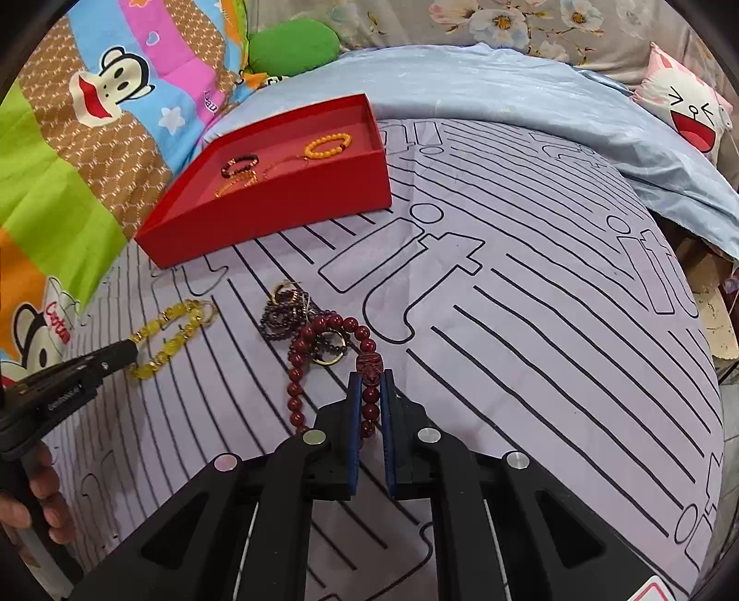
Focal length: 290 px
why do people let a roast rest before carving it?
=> resting lets the juices settle so less runs out when you slice it.
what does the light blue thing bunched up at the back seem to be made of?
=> soft fabric
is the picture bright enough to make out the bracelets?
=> yes, it's evenly lit and the bracelets are easy to make out.
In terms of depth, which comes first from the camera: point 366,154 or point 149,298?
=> point 366,154
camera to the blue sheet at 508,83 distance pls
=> 355 millimetres
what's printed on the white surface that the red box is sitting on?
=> black lines and outlined letters
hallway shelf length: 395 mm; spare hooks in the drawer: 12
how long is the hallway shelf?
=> 395 mm
